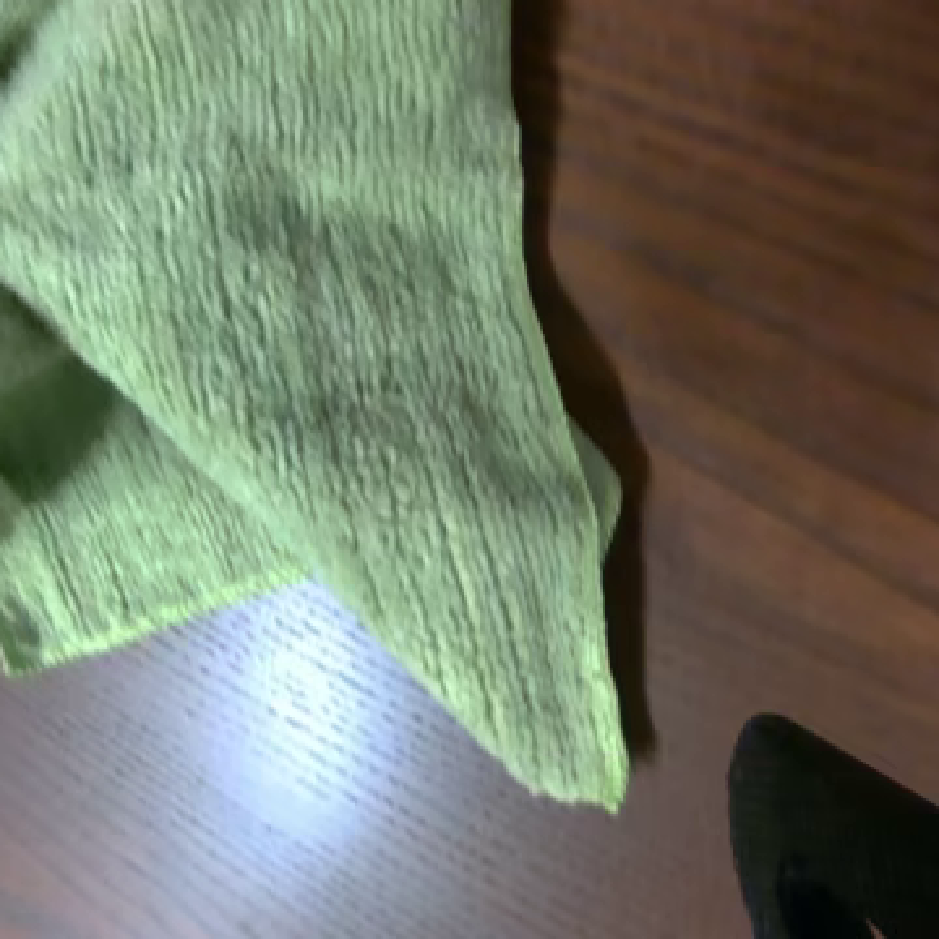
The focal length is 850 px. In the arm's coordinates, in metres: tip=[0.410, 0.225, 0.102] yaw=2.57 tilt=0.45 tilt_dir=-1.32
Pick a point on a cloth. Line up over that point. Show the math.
Cloth: at (155, 374)
Where the gripper would land: (491, 583)
Offset right in the picture ~ -0.064 m
Offset up in the picture ~ 0.043 m
Picture right, in the arm's axes = (cos(yaw), sin(yaw)) = (cos(2.57), sin(2.57)) = (-0.841, 0.541)
Picture up, in the arm's axes = (-sin(yaw), cos(yaw)) = (-0.541, -0.841)
Move = offset right * picture right + offset up * picture up = -0.064 * (-0.841, 0.541) + 0.043 * (-0.541, -0.841) = (0.031, -0.071) m
New position = tip + move = (0.410, 0.225) + (0.031, -0.071) = (0.441, 0.154) m
Length of the move = sqrt(0.031**2 + (-0.071)**2) = 0.077 m
Lined up before moving (within 0.02 m)? 0.077 >= 0.02, so no
